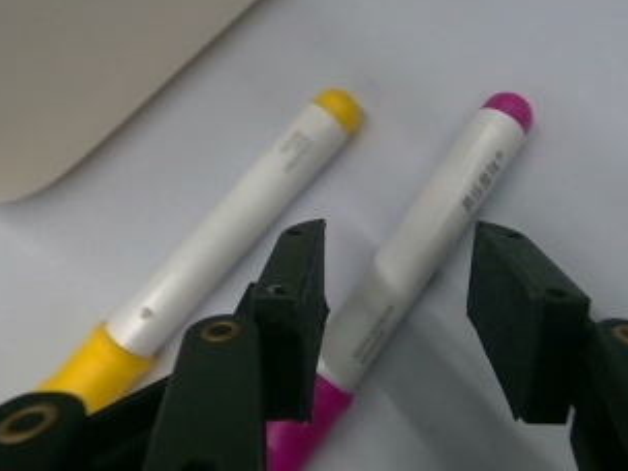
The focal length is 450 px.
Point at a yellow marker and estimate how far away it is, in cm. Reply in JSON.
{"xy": [248, 213], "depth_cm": 12.1}
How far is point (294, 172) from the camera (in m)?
0.123
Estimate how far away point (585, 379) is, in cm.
6.8
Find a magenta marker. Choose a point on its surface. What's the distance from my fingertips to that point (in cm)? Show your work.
Where the fingertips would meet: pixel (390, 249), depth ≈ 11.2 cm
Magenta marker: pixel (465, 170), depth ≈ 12.2 cm
Ahead = object depth − fingertip depth = 12.2 − 11.2 = 1.0 cm
Right of the fingertips ≈ 2.1 cm
Down from the fingertips ≈ -2.1 cm
Distance = √(ahead² + right² + down²) = √(1.0² + 2.1² + (-2.1)²) = 3.1 cm
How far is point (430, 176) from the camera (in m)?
0.131
